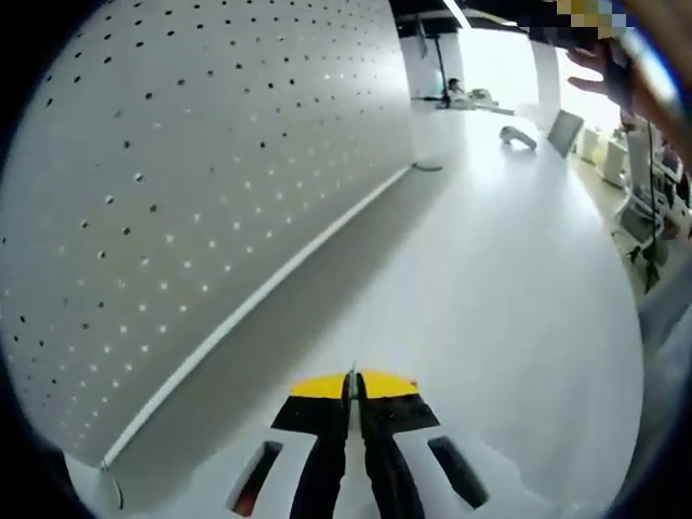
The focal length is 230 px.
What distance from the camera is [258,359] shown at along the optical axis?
16.0cm

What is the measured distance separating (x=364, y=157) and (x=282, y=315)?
221 millimetres

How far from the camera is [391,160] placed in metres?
0.339

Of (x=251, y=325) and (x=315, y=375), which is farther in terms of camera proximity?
(x=251, y=325)

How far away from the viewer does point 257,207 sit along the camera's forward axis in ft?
0.601

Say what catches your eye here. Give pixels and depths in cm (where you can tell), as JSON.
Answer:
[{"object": "hook", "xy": [351, 377]}, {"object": "pegboard", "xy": [205, 184], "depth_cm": 13.9}, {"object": "white table", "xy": [508, 292], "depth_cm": 15.7}]

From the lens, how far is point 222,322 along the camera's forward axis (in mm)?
182

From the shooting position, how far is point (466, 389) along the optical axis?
0.113 metres

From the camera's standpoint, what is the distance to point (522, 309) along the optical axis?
141 millimetres

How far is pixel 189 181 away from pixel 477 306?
0.767 feet

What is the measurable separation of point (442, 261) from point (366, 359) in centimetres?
11.5

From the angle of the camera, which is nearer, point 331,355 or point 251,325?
point 331,355

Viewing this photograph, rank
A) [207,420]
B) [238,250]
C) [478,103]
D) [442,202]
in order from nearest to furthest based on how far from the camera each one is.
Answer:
1. [207,420]
2. [238,250]
3. [442,202]
4. [478,103]

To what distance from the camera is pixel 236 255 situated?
179 mm

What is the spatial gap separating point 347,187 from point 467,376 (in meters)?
0.238

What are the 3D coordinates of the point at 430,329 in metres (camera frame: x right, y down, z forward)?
(0.058, 0.046, 0.153)

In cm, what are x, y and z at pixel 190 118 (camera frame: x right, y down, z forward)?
(-11.2, -10.3, 10.9)

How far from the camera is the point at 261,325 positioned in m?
0.185
